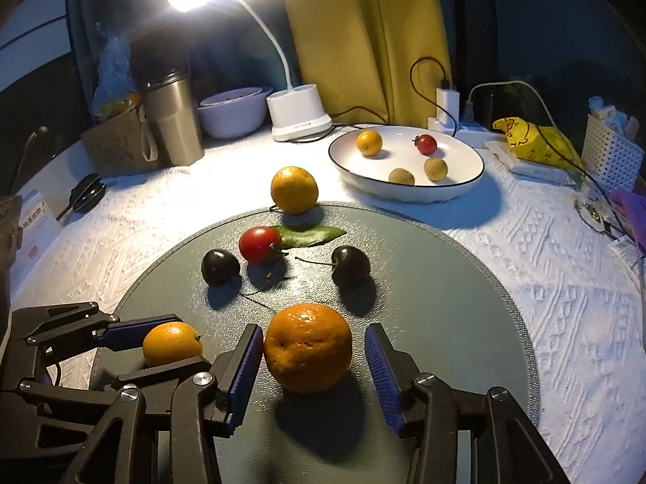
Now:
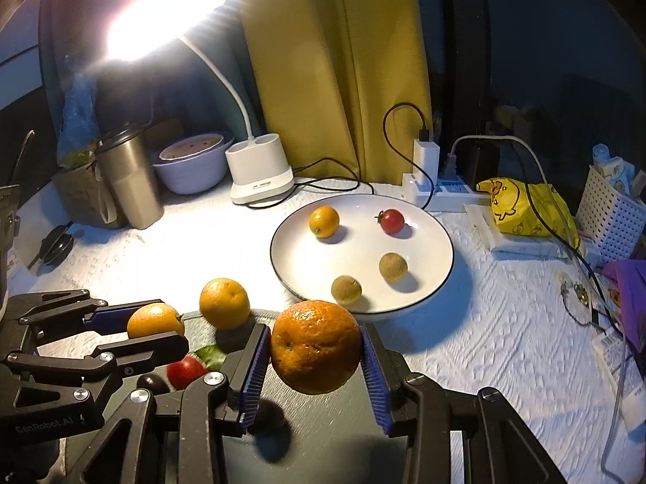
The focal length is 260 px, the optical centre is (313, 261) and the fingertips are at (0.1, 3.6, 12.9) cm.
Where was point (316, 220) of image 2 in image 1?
[363, 139]
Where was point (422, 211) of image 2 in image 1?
[451, 137]
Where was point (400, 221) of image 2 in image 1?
[434, 144]
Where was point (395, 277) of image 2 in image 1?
[438, 175]
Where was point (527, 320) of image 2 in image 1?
[551, 218]
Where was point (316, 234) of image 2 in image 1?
[363, 151]
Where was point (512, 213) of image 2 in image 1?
[525, 142]
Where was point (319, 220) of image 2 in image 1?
[366, 139]
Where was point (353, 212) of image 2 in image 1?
[391, 139]
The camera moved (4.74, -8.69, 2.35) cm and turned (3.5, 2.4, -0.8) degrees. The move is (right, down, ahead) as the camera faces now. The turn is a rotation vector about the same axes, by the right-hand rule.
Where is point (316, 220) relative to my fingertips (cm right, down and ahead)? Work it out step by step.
Same point in image 1: (363, 139)
Lens distortion: too large to triangulate
Estimated depth ≈ 27.6 cm
Right of the camera = (x - centre x) · depth / focal length = (316 - 313) · 27.6 / 260 = 0.3 cm
Down from the camera = (y - centre y) · depth / focal length = (220 - 261) · 27.6 / 260 = -4.4 cm
Offset = (right, down, depth) - fingertips = (0.3, -4.4, 27.6) - (0.1, 3.6, 12.9) = (0.2, -8.0, 14.7) cm
Between the fingers? no
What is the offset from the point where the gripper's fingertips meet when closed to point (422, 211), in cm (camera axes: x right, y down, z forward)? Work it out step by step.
Same point in image 1: (451, 137)
Lens distortion: too large to triangulate
Estimated depth ≈ 27.2 cm
Right of the camera ≈ 12.3 cm
Down from the camera ≈ -5.7 cm
Offset = (right, down, depth) - fingertips = (12.3, -5.7, 27.2) - (0.1, 3.6, 12.9) = (12.2, -9.3, 14.3) cm
Between the fingers? no
